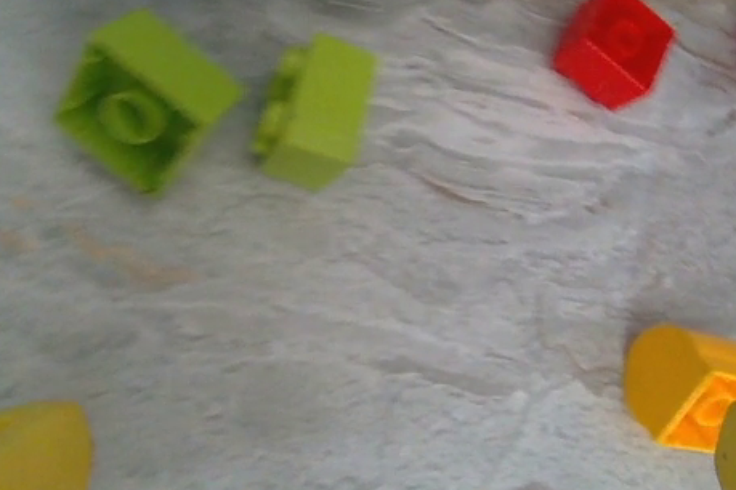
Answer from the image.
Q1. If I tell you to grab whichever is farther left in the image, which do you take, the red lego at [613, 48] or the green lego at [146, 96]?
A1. The green lego

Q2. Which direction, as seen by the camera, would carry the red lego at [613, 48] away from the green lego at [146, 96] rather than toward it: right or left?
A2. Right

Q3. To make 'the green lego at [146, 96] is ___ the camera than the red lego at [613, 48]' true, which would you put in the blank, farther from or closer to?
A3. Closer to

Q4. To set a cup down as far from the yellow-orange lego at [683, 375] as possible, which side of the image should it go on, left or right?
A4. Left

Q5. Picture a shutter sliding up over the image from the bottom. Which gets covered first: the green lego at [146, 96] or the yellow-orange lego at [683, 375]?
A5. The yellow-orange lego

